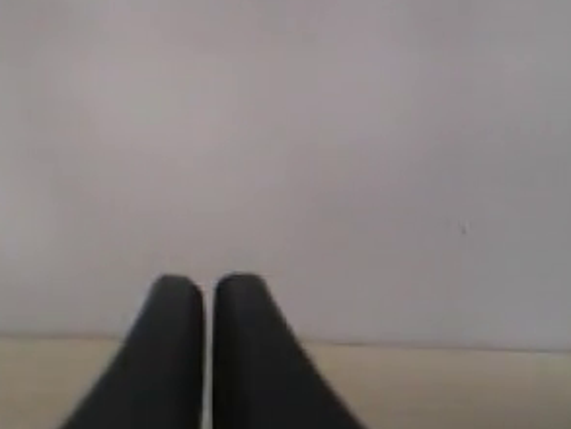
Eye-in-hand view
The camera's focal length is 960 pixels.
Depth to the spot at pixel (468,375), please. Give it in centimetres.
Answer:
It's roughly 70.5 cm from the lens.
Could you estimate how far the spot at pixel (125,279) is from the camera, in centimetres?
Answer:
Roughly 75.1 cm from the viewpoint.
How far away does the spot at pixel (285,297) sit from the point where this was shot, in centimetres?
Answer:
It's about 73.2 cm away.
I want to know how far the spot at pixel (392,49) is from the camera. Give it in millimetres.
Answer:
It's 641 mm away.
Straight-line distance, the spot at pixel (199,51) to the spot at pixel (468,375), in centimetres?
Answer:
Estimated: 29.4 cm.
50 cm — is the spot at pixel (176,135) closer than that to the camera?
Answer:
no
